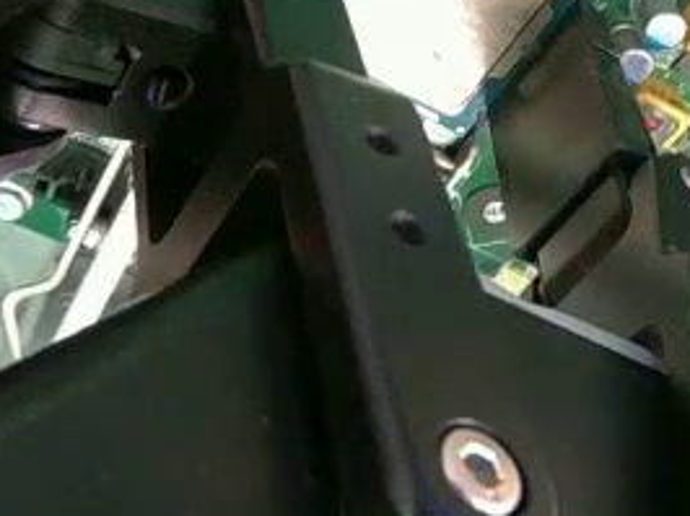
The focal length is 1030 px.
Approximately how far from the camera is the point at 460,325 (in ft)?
0.254

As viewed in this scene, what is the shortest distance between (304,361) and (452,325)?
1.1 centimetres

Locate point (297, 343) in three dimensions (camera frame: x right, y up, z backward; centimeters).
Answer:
(-0.4, -0.6, -7.8)

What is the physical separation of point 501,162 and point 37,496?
0.107 metres

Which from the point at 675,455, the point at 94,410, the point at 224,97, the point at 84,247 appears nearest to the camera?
the point at 94,410

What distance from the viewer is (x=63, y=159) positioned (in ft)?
0.583

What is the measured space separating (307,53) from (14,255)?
0.124 meters

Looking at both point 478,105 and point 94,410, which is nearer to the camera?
point 94,410

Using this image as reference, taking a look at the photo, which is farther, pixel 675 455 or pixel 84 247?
pixel 84 247

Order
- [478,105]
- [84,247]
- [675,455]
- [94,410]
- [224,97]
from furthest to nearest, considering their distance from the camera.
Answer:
[84,247] → [478,105] → [224,97] → [675,455] → [94,410]

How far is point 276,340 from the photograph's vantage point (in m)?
0.077

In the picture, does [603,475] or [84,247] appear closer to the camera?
[603,475]

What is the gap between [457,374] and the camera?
0.240 ft

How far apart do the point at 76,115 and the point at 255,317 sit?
42mm

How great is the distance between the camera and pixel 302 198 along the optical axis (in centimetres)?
8.4

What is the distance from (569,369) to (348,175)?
0.086 feet

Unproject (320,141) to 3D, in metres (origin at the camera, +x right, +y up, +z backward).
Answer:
(-0.002, 0.010, -0.086)

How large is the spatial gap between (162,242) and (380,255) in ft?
0.127

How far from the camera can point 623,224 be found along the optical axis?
0.411 ft

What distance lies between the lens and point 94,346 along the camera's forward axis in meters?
0.070

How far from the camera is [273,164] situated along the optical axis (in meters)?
0.090

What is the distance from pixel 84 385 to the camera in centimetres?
6.7

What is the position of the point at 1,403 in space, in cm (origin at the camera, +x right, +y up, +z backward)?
(-2.1, -0.9, -6.4)
